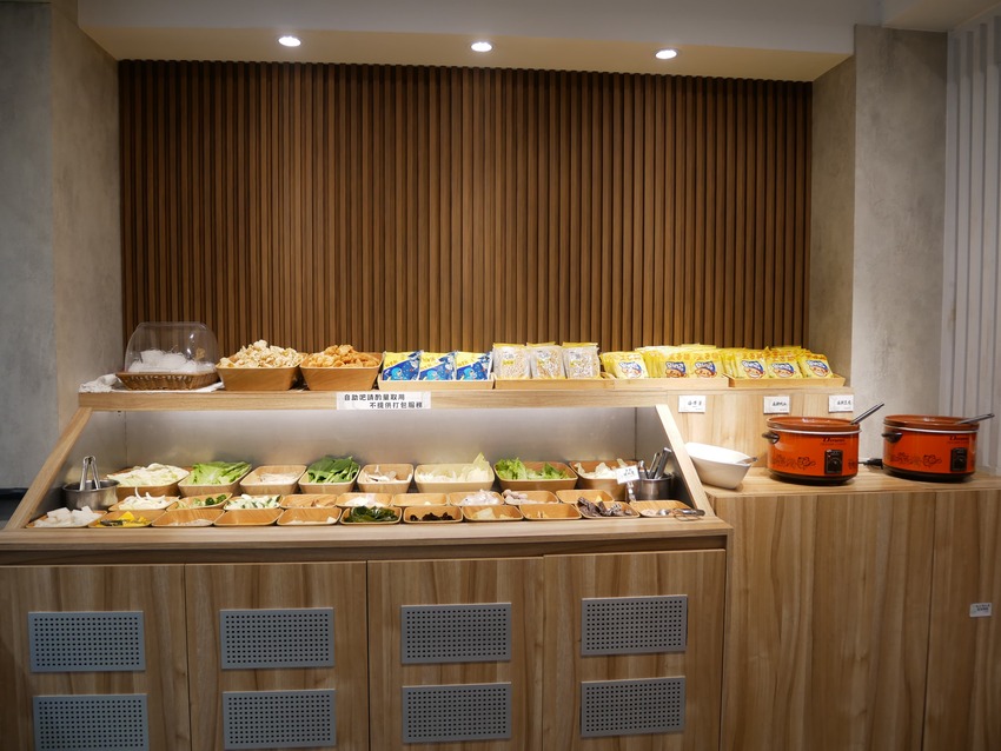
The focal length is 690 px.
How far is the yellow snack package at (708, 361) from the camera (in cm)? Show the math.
Opposite edges: (688, 363), (722, 363)
Physical size ≈ 13.8 cm
Size in pixels = 722 - 688 = 34 px
Distance from the camera = focal length * physical size / size in pixels = 690 * 13.8 / 34 = 280.1 cm
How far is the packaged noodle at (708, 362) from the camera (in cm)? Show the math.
Opposite edges: (688, 363), (722, 363)
Physical size ≈ 14.1 cm
Size in pixels = 722 - 688 = 34 px
Distance from the camera = focal length * physical size / size in pixels = 690 * 14.1 / 34 = 286.1 cm
